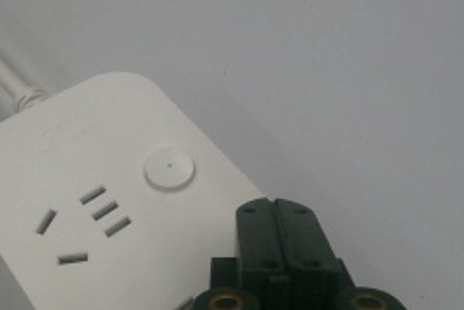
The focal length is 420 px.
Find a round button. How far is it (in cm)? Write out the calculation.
Location: (170, 164)
Edge pixels: (145, 168), (193, 168)
Size in the image = 193 - 145 = 48 px
Real size ≈ 1.4 cm
Depth = focal length × real size / size in the image = 420 × 1.4 / 48 = 12.2 cm
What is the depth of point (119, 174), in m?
0.122
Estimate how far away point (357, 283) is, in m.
0.145
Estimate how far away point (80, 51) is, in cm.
18.8
